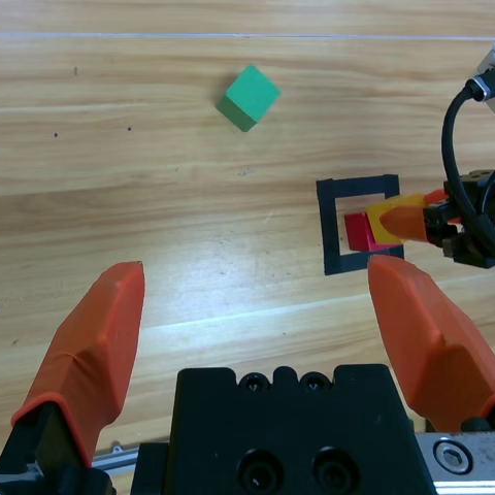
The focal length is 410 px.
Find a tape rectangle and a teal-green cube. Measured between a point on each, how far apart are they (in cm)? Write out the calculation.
Tape rectangle: at (330, 226), depth ≈ 44.1 cm
Teal-green cube: at (251, 96), depth ≈ 37.4 cm
Difference in the image plane ≈ 14.6 cm
Depth difference = 44.1 - 37.4 = 6.7 cm
Total distance = √(difference in the image plane² + depth difference²) = √(14.6² + 6.7²) = 16.1 cm
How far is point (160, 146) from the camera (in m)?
0.40
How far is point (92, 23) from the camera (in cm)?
37.7
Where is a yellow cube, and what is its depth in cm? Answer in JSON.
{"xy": [376, 223], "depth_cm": 39.6}
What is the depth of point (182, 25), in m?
0.40
